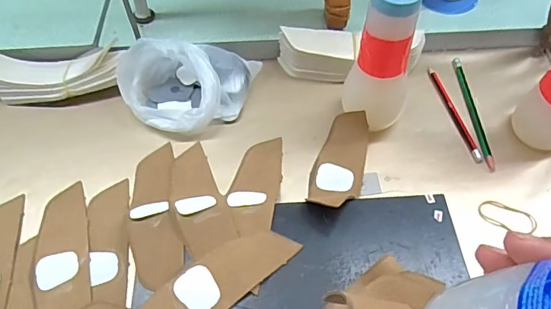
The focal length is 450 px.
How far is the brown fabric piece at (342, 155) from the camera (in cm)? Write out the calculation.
Opposite edges: (348, 112), (334, 208)
True size parallel to the image plane ≈ 10.5 cm
Apparent size = √((348 − 334)² + (208 − 112)²) = 97 px
Distance from the camera = focal length × true size / apparent size = 450 × 10.5 / 97 = 48.7 cm
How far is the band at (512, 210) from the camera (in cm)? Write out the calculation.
Opposite edges: (477, 207), (536, 229)
True size parallel to the image plane ≈ 6.4 cm
Apparent size = √((536 − 477)² + (229 − 207)²) = 63 px
Distance from the camera = focal length × true size / apparent size = 450 × 6.4 / 63 = 45.7 cm
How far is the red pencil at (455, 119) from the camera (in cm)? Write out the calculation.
Opposite edges: (429, 68), (481, 163)
True size parallel to the image plane ≈ 12.8 cm
Apparent size = √((481 − 429)² + (163 − 68)²) = 108 px
Distance from the camera = focal length × true size / apparent size = 450 × 12.8 / 108 = 53.3 cm
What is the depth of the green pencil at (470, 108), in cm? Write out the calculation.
Opposite edges: (454, 58), (493, 171)
True size parallel to the image plane ≈ 14.4 cm
Apparent size = √((493 − 454)² + (171 − 58)²) = 120 px
Distance from the camera = focal length × true size / apparent size = 450 × 14.4 / 120 = 54.0 cm
